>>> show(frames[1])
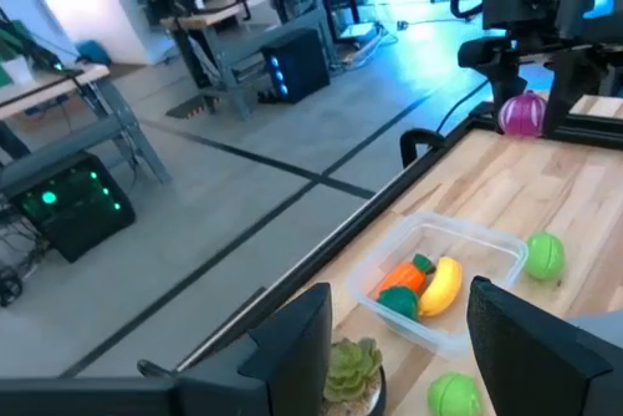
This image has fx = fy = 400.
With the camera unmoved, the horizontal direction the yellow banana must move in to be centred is left.
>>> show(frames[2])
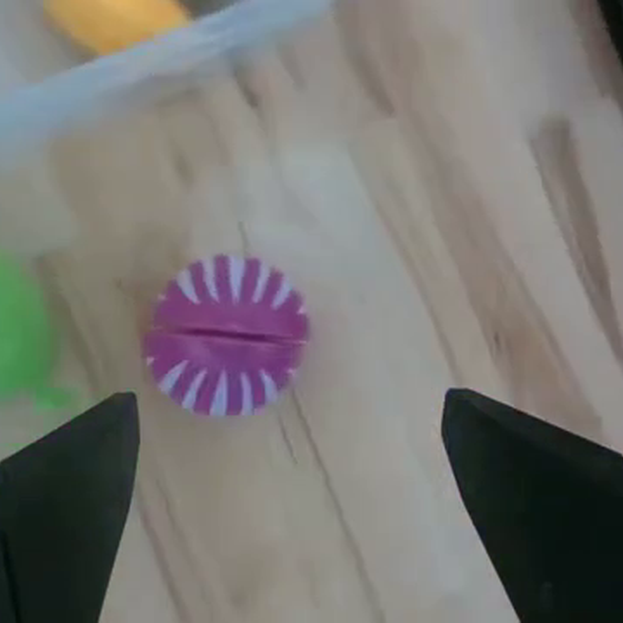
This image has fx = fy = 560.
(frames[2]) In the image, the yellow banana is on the left.
